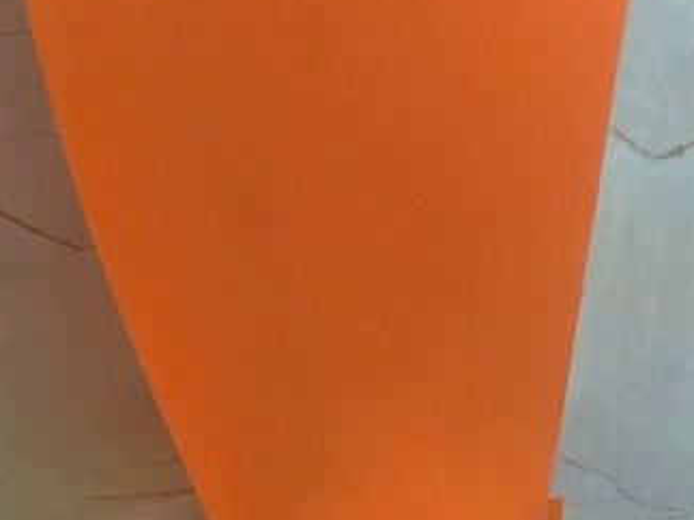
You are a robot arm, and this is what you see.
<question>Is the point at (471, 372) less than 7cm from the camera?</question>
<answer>nope</answer>
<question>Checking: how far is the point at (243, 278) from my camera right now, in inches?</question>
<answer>Looks like 4.0in.</answer>
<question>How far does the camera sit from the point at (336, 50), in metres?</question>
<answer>That's 0.102m.</answer>
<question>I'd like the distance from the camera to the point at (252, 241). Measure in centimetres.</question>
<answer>Maybe 10.2cm.</answer>
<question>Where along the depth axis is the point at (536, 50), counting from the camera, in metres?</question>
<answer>Somewhere near 0.124m.</answer>
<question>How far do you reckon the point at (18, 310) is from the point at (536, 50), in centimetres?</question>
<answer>I get 7.9cm.</answer>
